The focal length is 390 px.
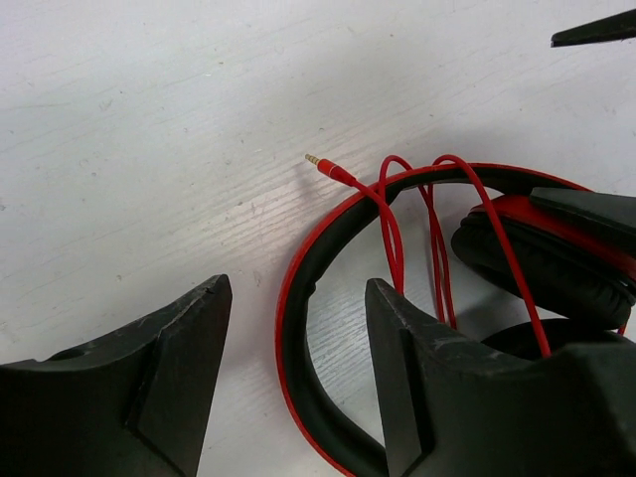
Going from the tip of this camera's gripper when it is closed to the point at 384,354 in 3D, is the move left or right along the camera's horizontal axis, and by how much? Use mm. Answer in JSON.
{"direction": "right", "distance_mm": 27}

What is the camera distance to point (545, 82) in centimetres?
26.4

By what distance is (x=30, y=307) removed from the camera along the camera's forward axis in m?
0.183

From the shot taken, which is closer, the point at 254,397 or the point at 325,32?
the point at 254,397

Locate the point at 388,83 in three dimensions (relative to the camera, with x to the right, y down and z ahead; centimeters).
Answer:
(4.7, -9.6, 23.5)

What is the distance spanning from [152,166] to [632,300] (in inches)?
9.19

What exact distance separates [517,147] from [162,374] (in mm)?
255

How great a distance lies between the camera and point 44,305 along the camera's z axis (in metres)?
0.184

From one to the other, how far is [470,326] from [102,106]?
0.240 meters

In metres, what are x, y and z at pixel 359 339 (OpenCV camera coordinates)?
(0.028, 0.055, 0.220)

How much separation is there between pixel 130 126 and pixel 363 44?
5.58 inches

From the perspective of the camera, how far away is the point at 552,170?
0.260 meters

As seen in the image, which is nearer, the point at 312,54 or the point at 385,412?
the point at 385,412

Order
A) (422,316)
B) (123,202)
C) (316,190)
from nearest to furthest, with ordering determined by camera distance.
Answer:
(422,316) < (123,202) < (316,190)

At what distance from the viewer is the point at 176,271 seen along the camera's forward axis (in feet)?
0.655

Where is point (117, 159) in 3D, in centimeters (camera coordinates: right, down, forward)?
(-9.8, -4.2, 19.6)

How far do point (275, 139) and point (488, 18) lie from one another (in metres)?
0.170

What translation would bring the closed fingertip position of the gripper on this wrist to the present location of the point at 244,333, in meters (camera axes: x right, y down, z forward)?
(-0.029, 0.031, 0.056)

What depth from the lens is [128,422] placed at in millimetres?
72

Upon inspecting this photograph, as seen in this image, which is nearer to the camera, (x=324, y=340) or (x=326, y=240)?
(x=326, y=240)

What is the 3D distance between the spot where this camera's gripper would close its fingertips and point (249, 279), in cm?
6.5

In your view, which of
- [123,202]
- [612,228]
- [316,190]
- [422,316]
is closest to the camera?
[422,316]

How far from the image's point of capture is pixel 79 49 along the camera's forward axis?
19.5cm

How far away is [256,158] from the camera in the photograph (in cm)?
21.3

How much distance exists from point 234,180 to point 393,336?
0.457 ft

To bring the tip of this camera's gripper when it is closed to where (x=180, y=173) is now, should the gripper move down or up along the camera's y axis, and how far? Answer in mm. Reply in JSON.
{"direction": "up", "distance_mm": 53}

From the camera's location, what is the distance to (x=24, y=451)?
0.051 meters
